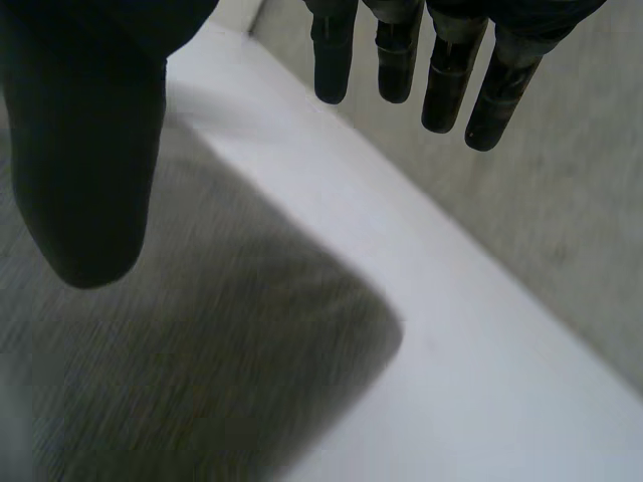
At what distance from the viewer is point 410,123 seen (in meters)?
0.68

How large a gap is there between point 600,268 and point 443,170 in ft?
0.87

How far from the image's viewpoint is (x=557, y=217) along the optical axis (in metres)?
0.56

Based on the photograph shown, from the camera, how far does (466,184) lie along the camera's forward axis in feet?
2.08

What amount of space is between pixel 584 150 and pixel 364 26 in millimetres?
418

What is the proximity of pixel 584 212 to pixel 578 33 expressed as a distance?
23.9 cm

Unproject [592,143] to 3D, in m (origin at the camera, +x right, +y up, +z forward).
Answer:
(0.369, 0.127, 0.527)

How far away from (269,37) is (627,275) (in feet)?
2.51

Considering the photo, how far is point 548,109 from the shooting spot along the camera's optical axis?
553 mm

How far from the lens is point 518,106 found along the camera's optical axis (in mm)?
576

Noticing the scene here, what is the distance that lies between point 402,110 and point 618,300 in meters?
0.43

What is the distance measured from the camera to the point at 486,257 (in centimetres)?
58.5

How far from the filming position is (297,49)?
0.80m

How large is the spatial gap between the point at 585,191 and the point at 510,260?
0.14m

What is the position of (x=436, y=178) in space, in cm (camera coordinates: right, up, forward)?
(19.8, 9.9, 66.1)

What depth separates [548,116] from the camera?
554mm

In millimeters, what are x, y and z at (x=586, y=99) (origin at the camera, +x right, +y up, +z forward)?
(359, 185, 525)

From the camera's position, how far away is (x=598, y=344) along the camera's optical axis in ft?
1.80
